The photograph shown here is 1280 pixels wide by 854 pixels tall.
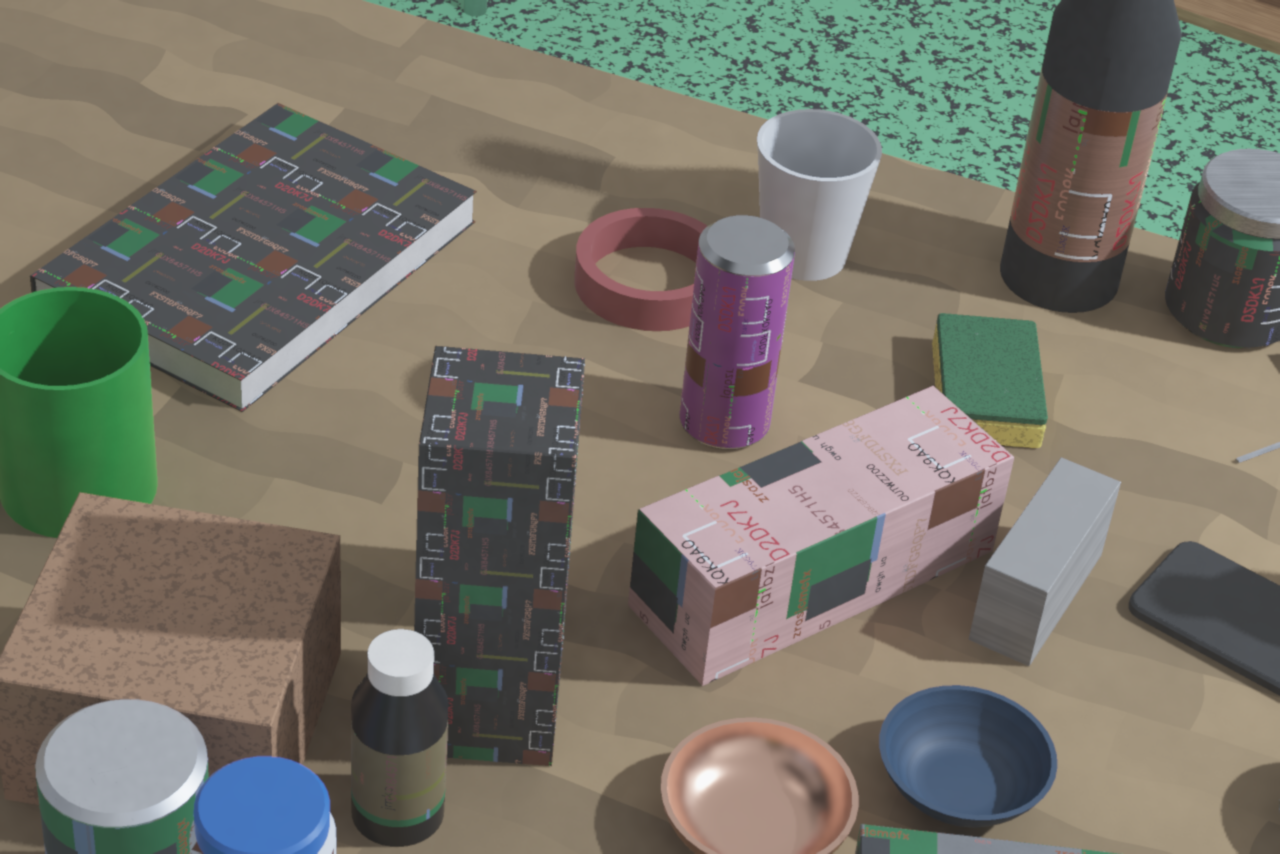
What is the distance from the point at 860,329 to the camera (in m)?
1.558

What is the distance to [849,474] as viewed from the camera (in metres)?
1.348

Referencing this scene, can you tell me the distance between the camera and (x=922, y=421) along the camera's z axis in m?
1.385

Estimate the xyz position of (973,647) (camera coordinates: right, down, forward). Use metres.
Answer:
(0.178, 0.118, 1.358)

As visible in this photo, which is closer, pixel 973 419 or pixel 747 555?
pixel 747 555

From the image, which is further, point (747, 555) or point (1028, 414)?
point (1028, 414)

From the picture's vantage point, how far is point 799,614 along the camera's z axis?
52.58 inches

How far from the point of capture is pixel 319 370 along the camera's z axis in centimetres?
149.1

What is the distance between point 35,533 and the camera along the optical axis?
1.370 meters

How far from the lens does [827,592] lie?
1339 millimetres

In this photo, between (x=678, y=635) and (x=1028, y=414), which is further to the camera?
(x=1028, y=414)

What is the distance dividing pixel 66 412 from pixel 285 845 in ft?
1.204

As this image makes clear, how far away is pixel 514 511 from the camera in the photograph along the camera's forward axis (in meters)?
1.159

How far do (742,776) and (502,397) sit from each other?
0.803 ft

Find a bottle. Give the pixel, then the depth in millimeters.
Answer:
[399, 743], 1178 millimeters

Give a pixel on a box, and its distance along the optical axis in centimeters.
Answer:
[174,631], 120.5 centimeters

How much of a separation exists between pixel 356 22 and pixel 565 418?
0.701 meters

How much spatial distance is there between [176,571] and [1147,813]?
0.498 meters

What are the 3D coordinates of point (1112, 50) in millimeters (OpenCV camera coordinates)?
(272, -217, 1464)
